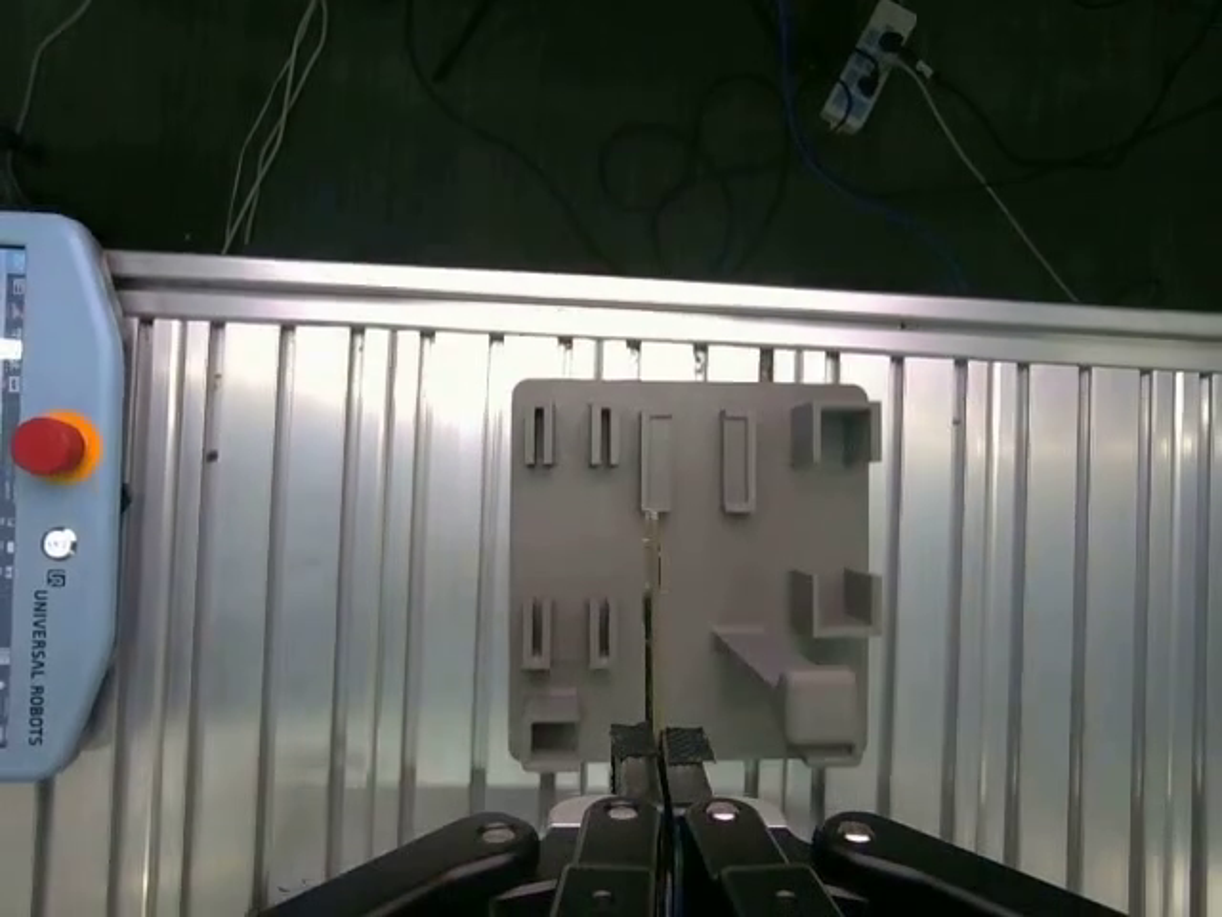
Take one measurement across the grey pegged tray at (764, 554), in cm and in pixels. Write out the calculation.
Real span ≈ 20.2 cm
Opposite edges: (510, 575), (879, 575)
Apparent span = 879 - 510 = 369 px
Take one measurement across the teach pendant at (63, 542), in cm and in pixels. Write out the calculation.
Real span ≈ 28.9 cm
Opposite edges: (63, 216), (63, 768)
Apparent span = 768 - 216 = 552 px
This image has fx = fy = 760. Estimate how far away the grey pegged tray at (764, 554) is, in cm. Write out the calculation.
Depth = focal length * real span / apparent span = 760 * 20.2 / 369 = 41.6 cm
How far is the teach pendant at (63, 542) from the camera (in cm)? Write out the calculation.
Depth = focal length * real span / apparent span = 760 * 28.9 / 552 = 39.8 cm
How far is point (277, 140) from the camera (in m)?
1.261
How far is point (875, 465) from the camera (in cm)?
45.2
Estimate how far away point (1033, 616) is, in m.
0.454
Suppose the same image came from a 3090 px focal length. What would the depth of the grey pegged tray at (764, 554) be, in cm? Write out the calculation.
Depth = focal length * real span / apparent span = 3090 * 20.2 / 369 = 169.2 cm
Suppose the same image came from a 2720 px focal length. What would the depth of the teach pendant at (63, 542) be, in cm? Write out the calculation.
Depth = focal length * real span / apparent span = 2720 * 28.9 / 552 = 142.4 cm
